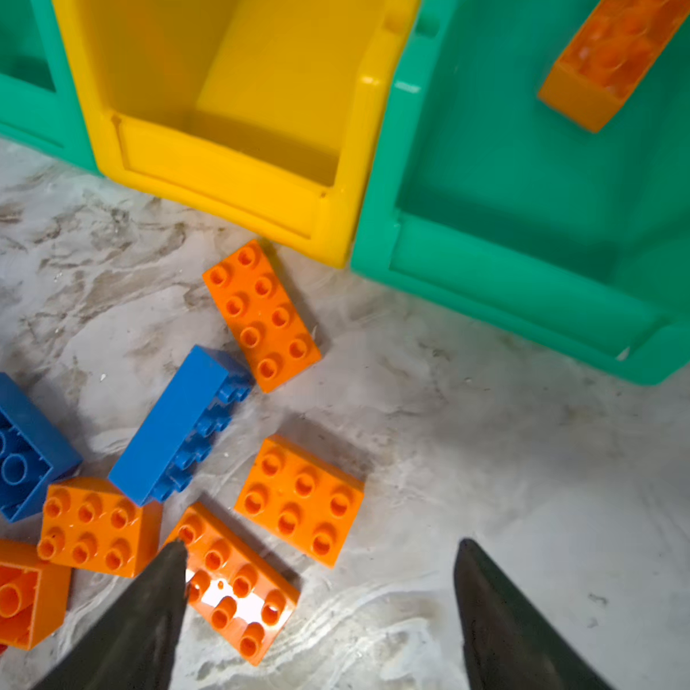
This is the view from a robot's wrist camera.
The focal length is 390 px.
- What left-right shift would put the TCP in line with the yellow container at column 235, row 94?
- Left by 0.047 m.
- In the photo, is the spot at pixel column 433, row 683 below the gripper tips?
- Yes.
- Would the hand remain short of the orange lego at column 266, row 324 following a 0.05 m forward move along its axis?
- Yes.
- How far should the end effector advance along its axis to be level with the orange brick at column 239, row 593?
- 0.043 m.
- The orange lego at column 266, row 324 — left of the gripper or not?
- Yes.
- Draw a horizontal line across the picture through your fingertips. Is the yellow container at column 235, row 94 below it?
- No.
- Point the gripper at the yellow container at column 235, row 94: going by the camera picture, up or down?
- Up.
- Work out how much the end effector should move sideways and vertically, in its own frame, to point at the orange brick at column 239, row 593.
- Left by 0.037 m, down by 0.080 m.
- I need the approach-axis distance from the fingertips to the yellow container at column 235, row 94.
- 0.173 m.
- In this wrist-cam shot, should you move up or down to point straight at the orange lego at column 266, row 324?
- Up.
